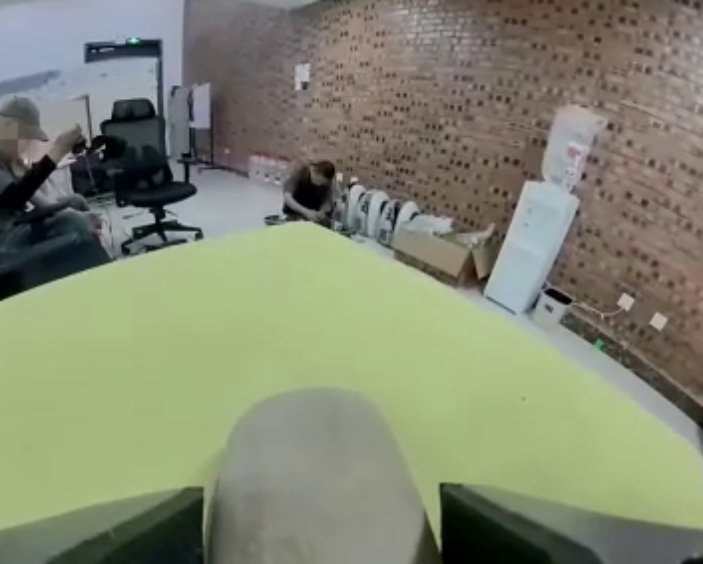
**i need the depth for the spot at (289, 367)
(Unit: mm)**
Roughly 198 mm from the viewpoint.

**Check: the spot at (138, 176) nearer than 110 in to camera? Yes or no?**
yes

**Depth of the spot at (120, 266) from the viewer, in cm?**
The camera is 31.2 cm from the spot at (120, 266).

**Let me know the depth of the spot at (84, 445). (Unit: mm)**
Estimated at 115 mm.

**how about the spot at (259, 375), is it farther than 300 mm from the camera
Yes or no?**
no

